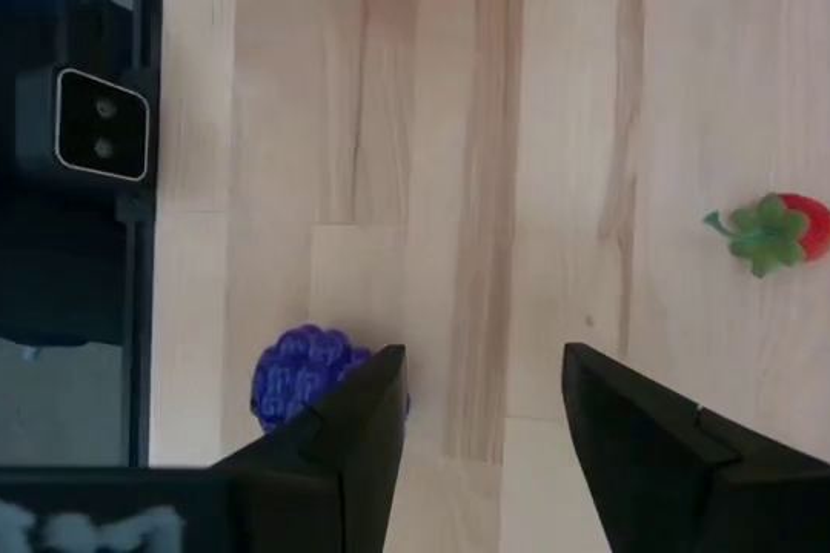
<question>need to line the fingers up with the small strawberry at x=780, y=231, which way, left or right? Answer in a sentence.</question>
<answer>To grasp the small strawberry at x=780, y=231, the jaws have to slide right.</answer>
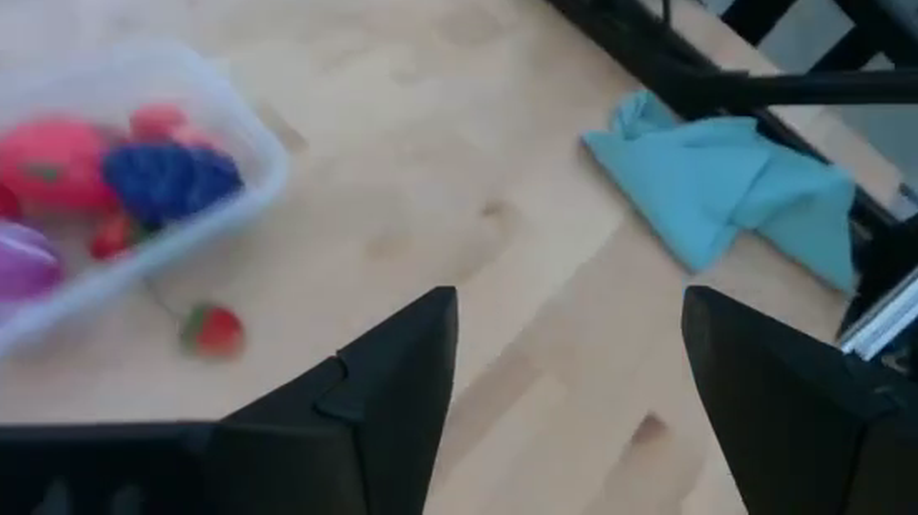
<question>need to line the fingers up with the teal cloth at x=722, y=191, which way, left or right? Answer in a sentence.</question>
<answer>To grasp the teal cloth at x=722, y=191, the jaws have to slide right.</answer>
